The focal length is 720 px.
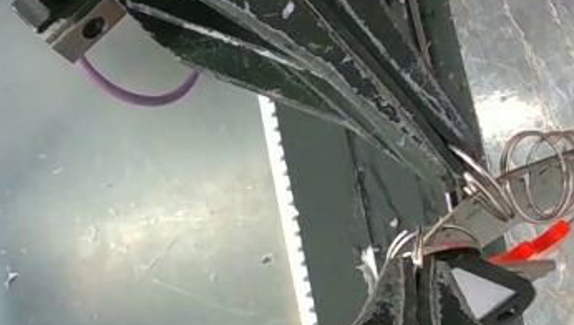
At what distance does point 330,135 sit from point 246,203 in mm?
86

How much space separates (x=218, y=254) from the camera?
54.8cm

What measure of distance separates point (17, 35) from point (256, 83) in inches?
22.86

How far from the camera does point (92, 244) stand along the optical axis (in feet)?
2.052

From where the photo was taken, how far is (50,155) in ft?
2.174

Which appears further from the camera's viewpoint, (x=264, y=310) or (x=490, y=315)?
(x=264, y=310)

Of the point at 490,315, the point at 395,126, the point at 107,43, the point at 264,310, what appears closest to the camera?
the point at 395,126

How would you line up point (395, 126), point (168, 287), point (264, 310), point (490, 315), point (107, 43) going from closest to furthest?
point (395, 126) < point (490, 315) < point (264, 310) < point (168, 287) < point (107, 43)

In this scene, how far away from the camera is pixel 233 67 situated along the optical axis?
172 millimetres

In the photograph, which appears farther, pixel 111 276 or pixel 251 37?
pixel 111 276

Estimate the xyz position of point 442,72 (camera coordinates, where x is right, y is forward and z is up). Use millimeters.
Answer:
(102, 460, 59)

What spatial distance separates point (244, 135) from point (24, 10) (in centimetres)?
36.5

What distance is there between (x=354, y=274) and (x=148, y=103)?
0.745ft

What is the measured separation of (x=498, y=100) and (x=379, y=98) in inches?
12.49

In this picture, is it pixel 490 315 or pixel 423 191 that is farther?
pixel 423 191

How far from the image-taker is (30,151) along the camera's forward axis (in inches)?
26.68

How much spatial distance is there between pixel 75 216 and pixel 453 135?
53.7 cm

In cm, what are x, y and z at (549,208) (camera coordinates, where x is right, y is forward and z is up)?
(6.2, 16.0, -1.1)

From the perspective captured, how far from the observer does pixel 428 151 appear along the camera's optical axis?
0.144 m

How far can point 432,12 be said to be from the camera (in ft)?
1.534

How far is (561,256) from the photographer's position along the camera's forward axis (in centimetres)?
40.2

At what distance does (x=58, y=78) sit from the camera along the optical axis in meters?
0.664

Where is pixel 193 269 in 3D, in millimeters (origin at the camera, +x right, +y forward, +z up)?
(-67, 561, -81)
